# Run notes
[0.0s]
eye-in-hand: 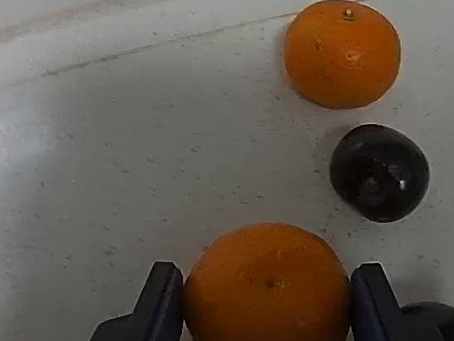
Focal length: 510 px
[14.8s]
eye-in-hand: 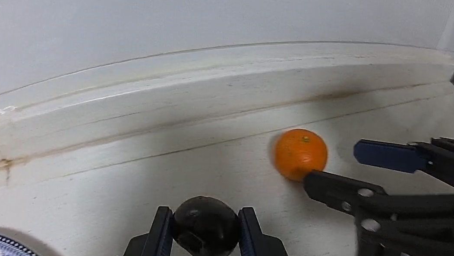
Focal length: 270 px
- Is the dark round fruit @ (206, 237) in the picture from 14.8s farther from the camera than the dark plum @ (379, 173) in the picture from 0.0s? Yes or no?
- no
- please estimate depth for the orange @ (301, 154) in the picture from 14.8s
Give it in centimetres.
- 18.0 cm
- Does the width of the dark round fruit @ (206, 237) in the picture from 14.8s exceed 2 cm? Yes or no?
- yes
